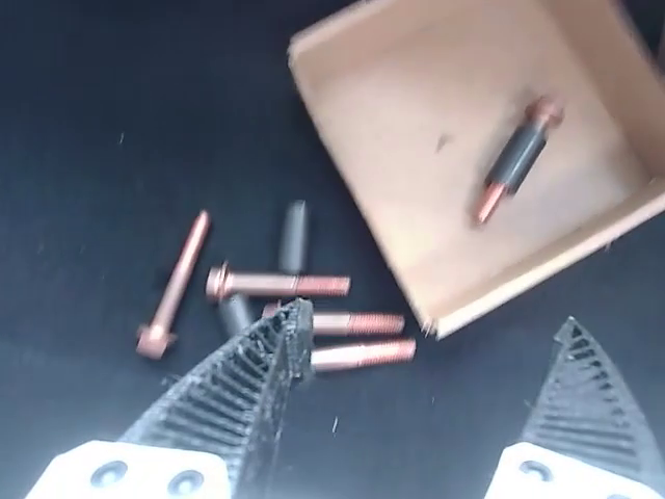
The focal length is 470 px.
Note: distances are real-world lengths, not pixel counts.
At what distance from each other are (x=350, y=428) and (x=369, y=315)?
63 mm

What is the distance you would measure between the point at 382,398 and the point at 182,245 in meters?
0.14

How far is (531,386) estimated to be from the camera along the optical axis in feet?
0.84

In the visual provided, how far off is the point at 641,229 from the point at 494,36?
13.6cm

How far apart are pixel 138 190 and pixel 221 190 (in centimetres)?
4.7

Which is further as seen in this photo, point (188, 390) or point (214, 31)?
point (214, 31)

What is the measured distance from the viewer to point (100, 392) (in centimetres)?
26.6

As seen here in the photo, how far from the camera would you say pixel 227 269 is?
267 mm

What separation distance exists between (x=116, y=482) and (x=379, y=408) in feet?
0.60

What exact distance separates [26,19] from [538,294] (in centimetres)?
33.9

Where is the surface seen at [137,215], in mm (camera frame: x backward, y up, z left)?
(-271, 15, 109)

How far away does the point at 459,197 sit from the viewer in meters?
0.26

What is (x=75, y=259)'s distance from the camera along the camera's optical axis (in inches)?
10.59

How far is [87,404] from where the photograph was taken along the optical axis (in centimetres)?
26.5

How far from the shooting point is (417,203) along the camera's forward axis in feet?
0.86

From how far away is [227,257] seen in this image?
269 mm

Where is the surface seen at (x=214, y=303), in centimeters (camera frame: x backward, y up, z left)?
(-26.7, -3.4, 6.4)

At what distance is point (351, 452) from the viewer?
0.852 ft

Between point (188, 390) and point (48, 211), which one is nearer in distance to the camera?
point (188, 390)

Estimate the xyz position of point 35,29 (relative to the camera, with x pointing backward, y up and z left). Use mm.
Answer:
(-282, 127, 175)

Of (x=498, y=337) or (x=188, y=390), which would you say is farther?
(x=498, y=337)
